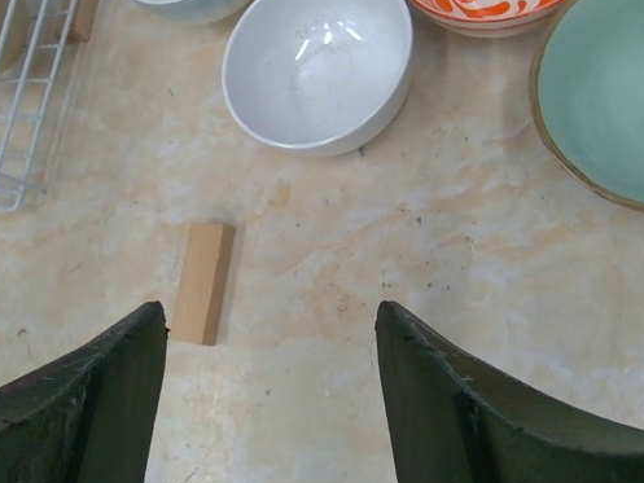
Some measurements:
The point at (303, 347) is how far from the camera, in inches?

12.8 in

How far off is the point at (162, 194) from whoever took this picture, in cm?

38.4 cm

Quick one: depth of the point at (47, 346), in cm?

39.1 cm

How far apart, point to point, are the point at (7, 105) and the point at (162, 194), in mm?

198 mm

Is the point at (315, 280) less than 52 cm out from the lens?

Yes

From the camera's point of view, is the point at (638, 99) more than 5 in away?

Yes

